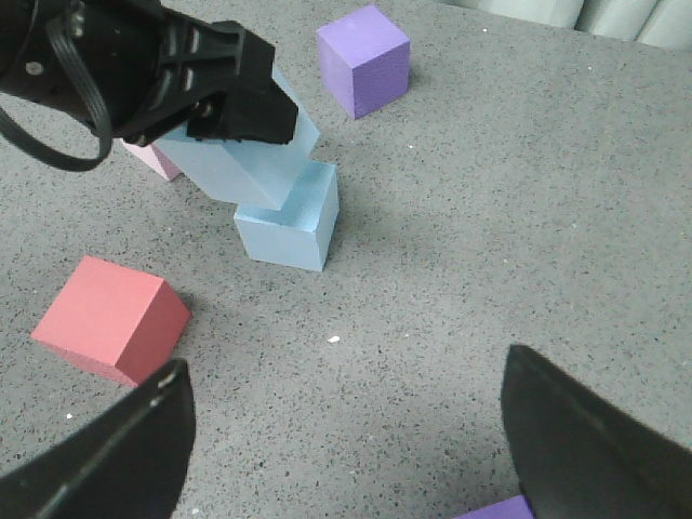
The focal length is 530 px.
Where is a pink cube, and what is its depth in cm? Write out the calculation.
Location: (116, 321)
Opposite edges: (65, 287), (169, 354)
Size in the image = sqrt((169 - 65)^2 + (354 - 287)^2) = 124 px
Physical size ≈ 8.1 cm
Depth = focal length * physical size / size in the image = 530 * 8.1 / 124 = 34.6 cm
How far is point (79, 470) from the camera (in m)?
0.07
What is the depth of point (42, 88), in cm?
21.7
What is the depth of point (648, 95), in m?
0.49
